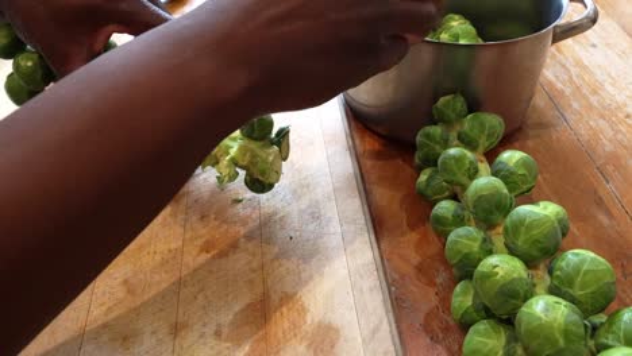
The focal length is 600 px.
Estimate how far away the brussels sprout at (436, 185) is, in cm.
73.0
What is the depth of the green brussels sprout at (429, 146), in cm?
75.1
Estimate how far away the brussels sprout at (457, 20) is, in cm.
83.2
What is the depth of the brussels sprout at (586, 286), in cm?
53.3
